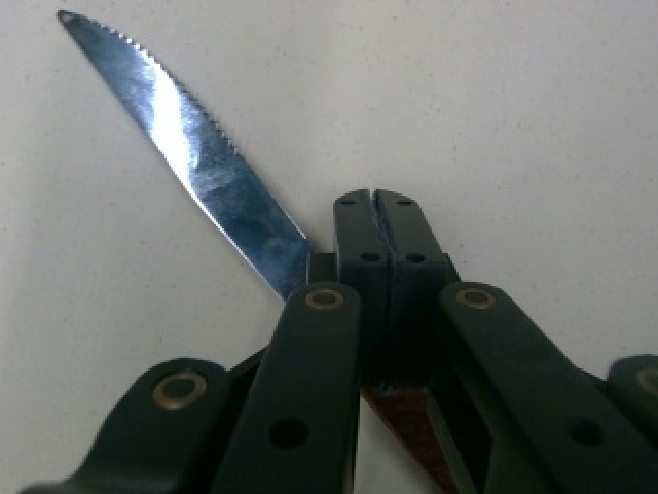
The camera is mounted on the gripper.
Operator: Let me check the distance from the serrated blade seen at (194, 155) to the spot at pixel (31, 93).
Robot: 4.2 centimetres.
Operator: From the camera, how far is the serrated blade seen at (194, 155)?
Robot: 10.9 centimetres.
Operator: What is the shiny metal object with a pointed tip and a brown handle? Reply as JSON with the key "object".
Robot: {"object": "knife"}
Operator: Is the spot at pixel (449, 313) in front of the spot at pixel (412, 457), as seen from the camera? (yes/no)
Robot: Yes.
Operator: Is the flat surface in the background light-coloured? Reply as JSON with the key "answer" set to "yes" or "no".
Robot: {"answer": "yes"}
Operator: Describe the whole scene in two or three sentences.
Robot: A knife with a shiny serrated blade and a brown handle lies diagonally on a pale, lightly speckled surface. A dark gripper with brass-coloured rings at its joints reaches in from the bottom and covers the middle of the knife. Nothing else is lying on the visible part of the surface.
